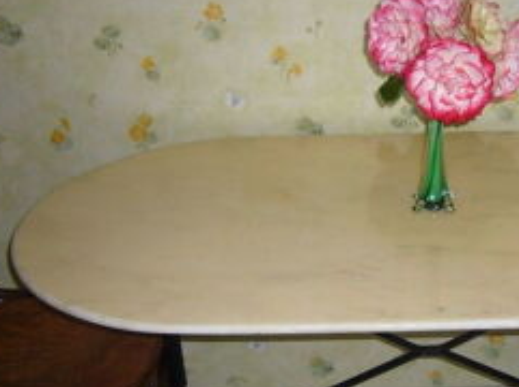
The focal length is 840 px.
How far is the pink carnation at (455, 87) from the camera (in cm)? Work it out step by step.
Edges: (404, 82), (494, 82)
Actual size ≈ 12.3 cm
Size in the image = 494 - 404 = 90 px
Distance from the camera = focal length · actual size / size in the image = 840 · 12.3 / 90 = 114.8 cm
